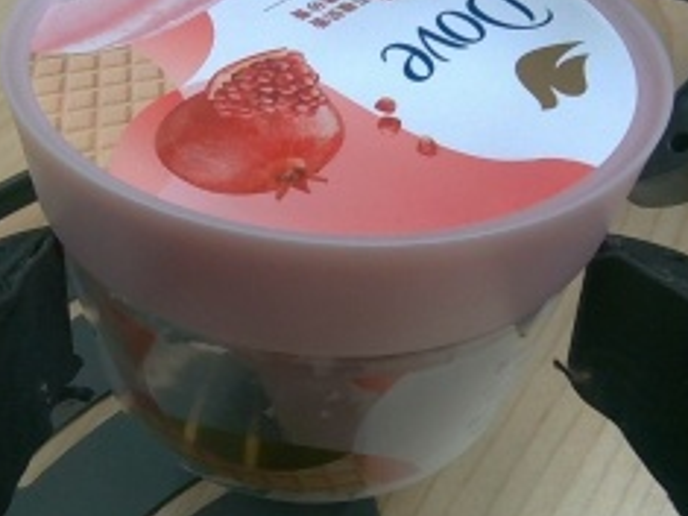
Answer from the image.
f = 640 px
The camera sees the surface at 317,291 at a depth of 6.3 centimetres.
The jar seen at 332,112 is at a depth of 7.2 centimetres.
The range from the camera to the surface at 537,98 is 7.7 centimetres.
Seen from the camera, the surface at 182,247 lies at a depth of 6.2 centimetres.
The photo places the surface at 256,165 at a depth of 6.6 centimetres.
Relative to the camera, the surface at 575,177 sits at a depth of 7.0 centimetres.
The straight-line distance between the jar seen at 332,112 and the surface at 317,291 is 2.2 centimetres.
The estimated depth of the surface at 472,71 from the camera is 8.0 centimetres.
